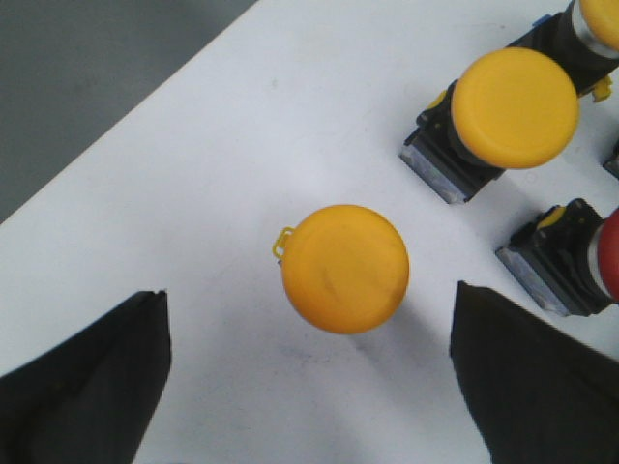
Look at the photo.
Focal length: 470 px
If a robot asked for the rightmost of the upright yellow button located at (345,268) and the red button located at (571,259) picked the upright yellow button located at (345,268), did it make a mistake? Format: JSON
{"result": "yes"}

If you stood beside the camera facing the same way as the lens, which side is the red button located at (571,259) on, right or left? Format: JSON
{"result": "right"}

